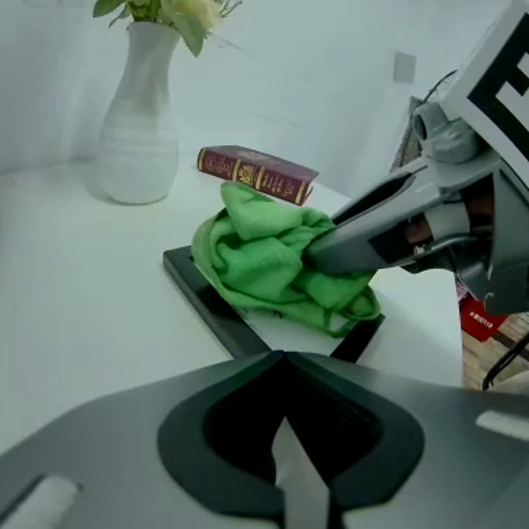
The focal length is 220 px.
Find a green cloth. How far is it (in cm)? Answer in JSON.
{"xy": [250, 247], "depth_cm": 14.2}
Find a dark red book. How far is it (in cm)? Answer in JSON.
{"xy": [279, 178], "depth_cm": 37.3}
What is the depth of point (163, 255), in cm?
16.5
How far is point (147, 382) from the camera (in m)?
0.093
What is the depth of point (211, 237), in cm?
13.4
